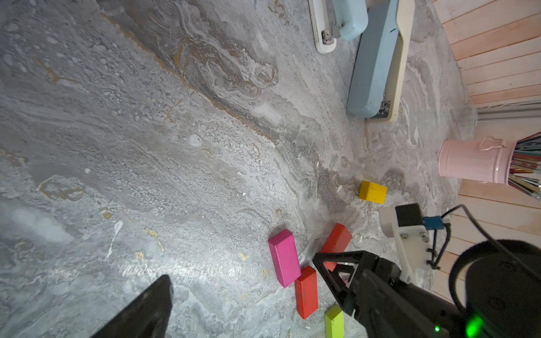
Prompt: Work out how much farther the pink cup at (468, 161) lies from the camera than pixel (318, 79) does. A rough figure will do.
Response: about 20 centimeters

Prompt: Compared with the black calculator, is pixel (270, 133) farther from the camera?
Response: I can't tell, because I don't see any black calculator.

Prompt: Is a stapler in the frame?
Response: yes

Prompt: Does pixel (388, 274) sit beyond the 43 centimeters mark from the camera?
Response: no

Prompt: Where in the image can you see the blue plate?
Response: I don't see a blue plate.

